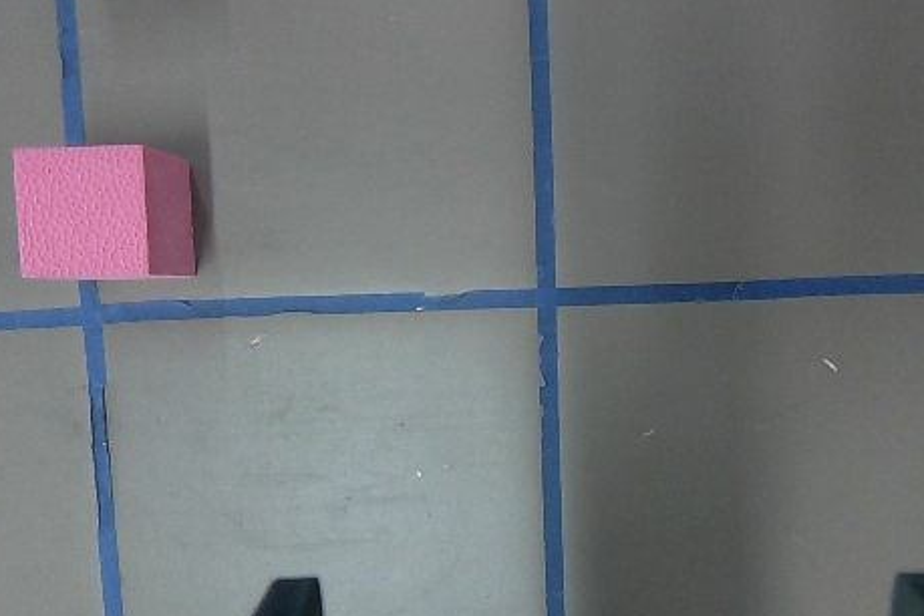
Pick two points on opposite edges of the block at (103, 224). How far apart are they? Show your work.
Real span ~ 6.0 cm
Edges: (102, 145), (105, 278)
Apparent span = sqrt((105 - 102)**2 + (278 - 145)**2) = 133 px
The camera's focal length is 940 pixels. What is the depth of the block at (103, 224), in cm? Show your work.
Distance from the camera = focal length * real span / apparent span = 940 * 6.0 / 133 = 42.4 cm
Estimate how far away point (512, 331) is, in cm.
49.0
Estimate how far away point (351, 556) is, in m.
0.50
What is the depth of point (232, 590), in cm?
50.6
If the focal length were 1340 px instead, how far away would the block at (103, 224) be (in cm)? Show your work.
Distance from the camera = focal length * real span / apparent span = 1340 * 6.0 / 133 = 60.5 cm
